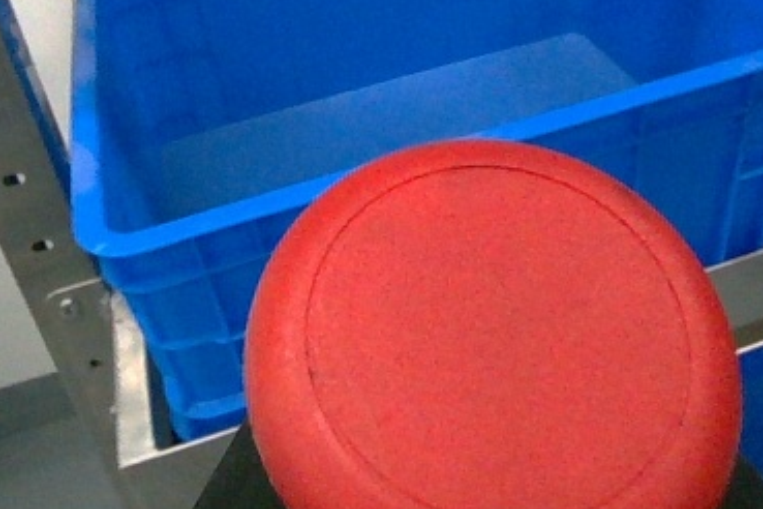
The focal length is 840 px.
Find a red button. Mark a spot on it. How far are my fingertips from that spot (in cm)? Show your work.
Where the fingertips would meet: pixel (445, 338), depth ≈ 10.0 cm
Red button: pixel (495, 381), depth ≈ 6.2 cm
Ahead = object depth - fingertip depth = 6.2 - 10.0 = -3.8 cm
Right of the fingertips ≈ 0.0 cm
Down from the fingertips ≈ -0.5 cm
Straight-line distance = √(ahead² + right² + down²) = √((-3.8)² + 0.0² + (-0.5)²) = 3.8 cm
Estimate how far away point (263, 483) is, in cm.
6.7
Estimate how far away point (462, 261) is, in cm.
6.6
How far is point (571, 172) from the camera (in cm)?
7.0
